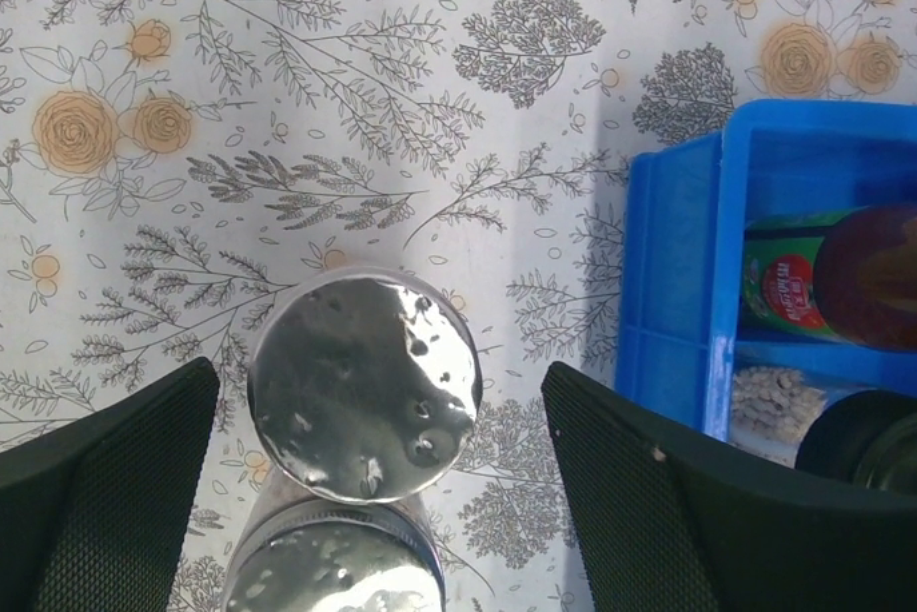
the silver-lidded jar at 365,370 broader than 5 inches nope
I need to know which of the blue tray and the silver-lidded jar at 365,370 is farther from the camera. blue tray
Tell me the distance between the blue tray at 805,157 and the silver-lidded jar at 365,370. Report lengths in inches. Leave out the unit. 9.0
